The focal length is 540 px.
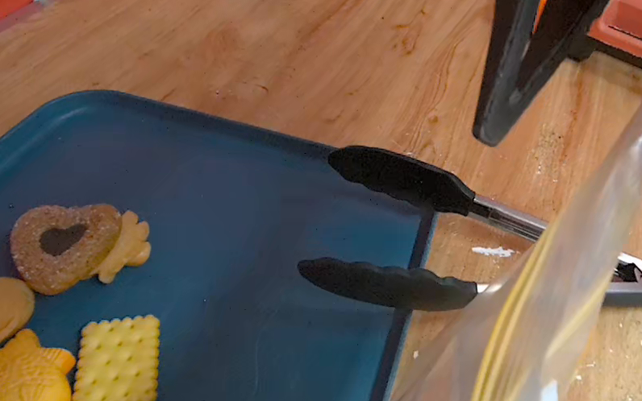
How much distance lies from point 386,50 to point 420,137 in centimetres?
12.2

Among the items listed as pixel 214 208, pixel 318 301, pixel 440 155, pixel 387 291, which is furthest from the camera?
pixel 440 155

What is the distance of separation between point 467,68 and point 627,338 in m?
0.28

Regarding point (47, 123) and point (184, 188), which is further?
point (47, 123)

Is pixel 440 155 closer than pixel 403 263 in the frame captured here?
No

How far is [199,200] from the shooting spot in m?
0.38

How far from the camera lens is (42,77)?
18.62 inches

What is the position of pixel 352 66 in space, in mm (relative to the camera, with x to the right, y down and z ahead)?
(32, -110, 493)

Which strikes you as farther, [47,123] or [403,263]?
[47,123]

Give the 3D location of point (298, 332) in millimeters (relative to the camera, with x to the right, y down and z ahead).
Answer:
(-9, 67, 303)

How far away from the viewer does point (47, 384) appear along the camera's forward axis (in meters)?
0.27

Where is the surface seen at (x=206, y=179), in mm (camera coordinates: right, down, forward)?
(-68, -12, 388)

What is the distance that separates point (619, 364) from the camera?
282mm

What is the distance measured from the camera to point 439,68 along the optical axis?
493 mm

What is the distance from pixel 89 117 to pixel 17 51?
0.10 metres

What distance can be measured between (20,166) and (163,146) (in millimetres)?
79

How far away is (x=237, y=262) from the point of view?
1.111ft

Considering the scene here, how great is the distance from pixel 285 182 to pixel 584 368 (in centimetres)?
22.2

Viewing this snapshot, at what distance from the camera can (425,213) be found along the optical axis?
361mm

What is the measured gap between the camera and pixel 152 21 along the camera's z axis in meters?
0.53

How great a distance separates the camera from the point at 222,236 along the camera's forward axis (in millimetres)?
353

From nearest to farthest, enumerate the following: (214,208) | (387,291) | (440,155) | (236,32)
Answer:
(387,291) → (214,208) → (440,155) → (236,32)

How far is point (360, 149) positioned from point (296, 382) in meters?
0.14
